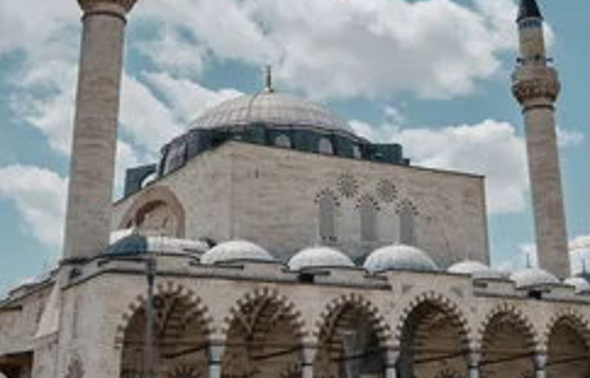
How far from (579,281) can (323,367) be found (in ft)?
36.2

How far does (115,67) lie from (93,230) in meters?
4.87

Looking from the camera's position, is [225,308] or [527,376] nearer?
[225,308]

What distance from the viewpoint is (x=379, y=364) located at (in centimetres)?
2986

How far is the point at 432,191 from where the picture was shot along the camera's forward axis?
118ft

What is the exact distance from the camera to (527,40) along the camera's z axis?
3606cm

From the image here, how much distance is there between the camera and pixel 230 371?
96.7ft

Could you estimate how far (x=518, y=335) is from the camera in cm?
3394

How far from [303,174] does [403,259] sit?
17.8 ft

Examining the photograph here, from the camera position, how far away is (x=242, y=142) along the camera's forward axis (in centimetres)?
3224

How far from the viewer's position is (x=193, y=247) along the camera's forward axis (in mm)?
29865

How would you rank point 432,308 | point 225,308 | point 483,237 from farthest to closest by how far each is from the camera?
point 483,237 → point 432,308 → point 225,308

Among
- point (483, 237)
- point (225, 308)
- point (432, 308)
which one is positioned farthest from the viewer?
point (483, 237)

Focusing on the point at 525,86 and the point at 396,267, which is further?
the point at 525,86

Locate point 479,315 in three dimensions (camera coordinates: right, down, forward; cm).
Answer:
(581, 400, 2974)

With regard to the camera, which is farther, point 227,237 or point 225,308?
point 227,237

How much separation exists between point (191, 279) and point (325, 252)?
5198 millimetres

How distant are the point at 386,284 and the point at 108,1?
11.8 metres

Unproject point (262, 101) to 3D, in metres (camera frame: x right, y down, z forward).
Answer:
(-1.31, -3.58, 38.70)

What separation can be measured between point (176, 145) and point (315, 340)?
1421 centimetres

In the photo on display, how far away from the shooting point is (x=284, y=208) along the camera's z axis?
32486 mm

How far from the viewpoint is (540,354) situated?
30753 millimetres

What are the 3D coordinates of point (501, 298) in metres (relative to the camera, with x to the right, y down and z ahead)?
(6.68, 3.57, 30.45)
